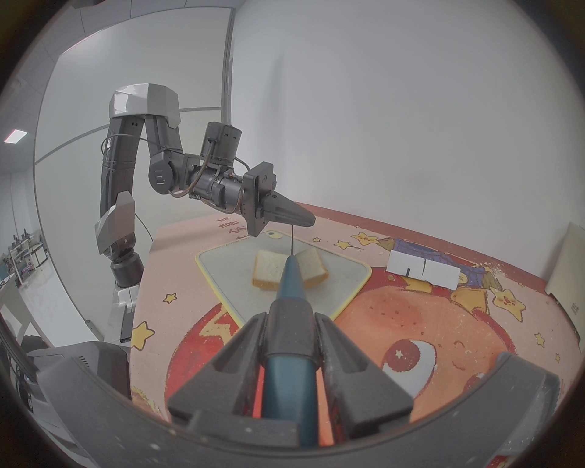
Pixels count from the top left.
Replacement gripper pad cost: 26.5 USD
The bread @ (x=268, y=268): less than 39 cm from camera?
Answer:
yes
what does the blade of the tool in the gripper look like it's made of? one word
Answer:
Metal
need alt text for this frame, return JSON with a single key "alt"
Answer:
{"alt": "Wrist camera view of a gripper over a cartoon-patterned table, with a second robot arm reaching in from the left"}
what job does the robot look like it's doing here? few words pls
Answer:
Cutting food with a knife
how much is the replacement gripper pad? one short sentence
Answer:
The replacement gripper pad costs 26.5 USD.
